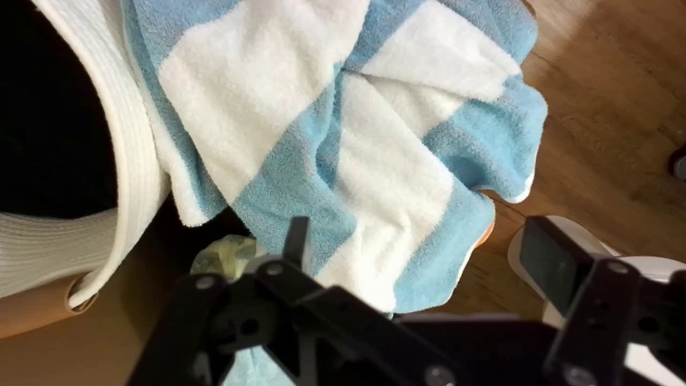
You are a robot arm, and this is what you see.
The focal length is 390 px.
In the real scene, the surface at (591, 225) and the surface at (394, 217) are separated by 113.0 cm, point to point.
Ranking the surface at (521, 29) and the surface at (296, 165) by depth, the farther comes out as the surface at (521, 29).
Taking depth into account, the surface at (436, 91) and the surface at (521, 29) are 11.1 cm apart.
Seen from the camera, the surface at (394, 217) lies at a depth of 35.2 cm.
